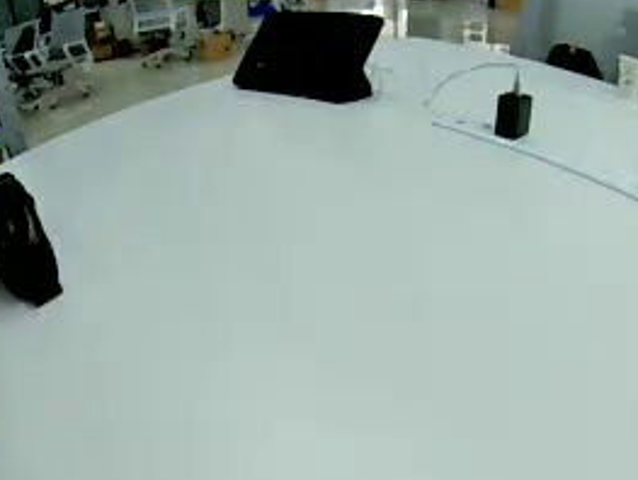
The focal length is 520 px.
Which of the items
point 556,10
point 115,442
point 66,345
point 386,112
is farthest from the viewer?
point 556,10

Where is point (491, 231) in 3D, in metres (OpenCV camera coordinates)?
(0.136, -0.011, 0.394)

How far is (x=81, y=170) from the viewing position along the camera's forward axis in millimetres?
548

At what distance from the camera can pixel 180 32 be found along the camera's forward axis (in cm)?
404.3

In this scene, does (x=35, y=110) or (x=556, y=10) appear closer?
(x=556, y=10)

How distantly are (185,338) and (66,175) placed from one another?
0.349 metres

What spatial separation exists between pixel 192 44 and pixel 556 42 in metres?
3.530

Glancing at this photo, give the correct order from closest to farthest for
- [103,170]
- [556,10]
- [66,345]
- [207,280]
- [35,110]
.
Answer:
[66,345] → [207,280] → [103,170] → [556,10] → [35,110]

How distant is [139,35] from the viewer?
409.1 centimetres

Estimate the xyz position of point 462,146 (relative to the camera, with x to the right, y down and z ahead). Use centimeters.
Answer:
(15.5, -10.6, 54.3)

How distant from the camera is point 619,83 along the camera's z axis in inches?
32.01

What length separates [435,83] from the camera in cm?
76.3

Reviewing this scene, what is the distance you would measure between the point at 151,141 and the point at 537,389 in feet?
1.681

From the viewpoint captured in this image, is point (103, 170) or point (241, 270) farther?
point (103, 170)

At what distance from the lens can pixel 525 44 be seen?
3.811 feet

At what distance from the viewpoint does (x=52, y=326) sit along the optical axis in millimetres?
317

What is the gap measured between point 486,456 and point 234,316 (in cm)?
17.3

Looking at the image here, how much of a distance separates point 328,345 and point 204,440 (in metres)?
0.091

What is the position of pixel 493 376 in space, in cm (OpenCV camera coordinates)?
(9.8, 7.2, 26.6)

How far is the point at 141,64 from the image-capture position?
13.062 feet

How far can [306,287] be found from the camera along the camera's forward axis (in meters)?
0.338

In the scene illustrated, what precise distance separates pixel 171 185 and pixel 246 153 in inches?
3.66

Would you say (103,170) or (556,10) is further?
(556,10)
